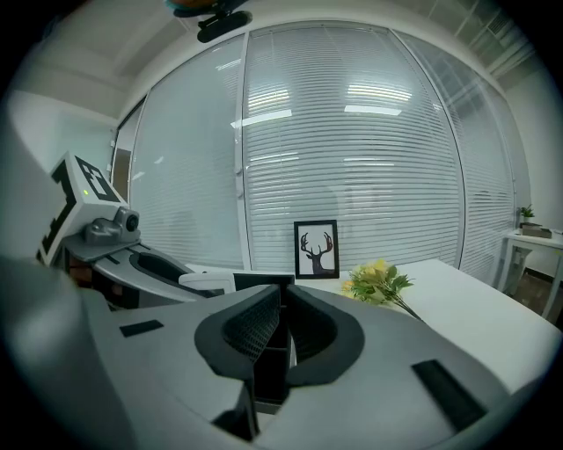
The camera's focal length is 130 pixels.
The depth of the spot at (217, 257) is 58.6 centimeters.
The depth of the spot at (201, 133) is 54.8 centimeters.
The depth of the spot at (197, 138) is 55.4 centimeters.
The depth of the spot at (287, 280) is 21.7 centimeters.
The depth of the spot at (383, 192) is 43.2 centimeters.
